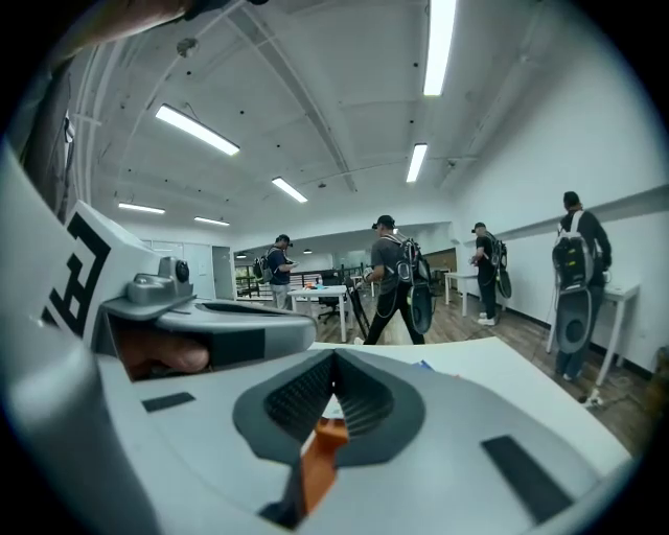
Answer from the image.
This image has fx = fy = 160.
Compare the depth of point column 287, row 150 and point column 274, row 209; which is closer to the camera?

point column 287, row 150

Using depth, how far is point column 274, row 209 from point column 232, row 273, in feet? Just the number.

9.2

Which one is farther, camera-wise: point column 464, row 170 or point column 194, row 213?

point column 194, row 213

